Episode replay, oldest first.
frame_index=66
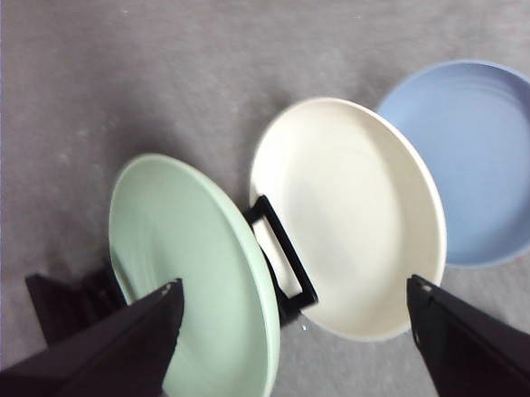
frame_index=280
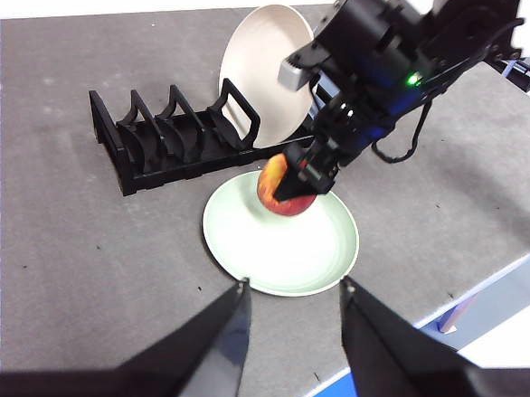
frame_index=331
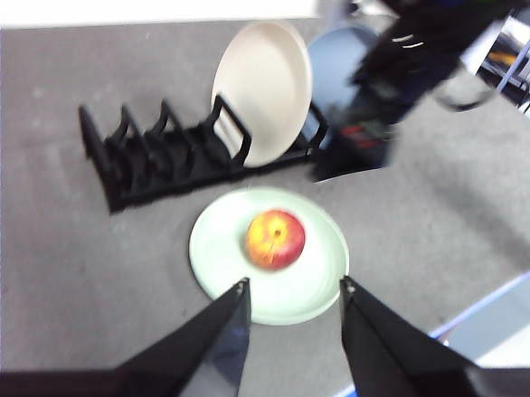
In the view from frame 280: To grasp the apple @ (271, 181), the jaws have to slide left.
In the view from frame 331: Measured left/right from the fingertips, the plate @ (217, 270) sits 0.095 m to the left.
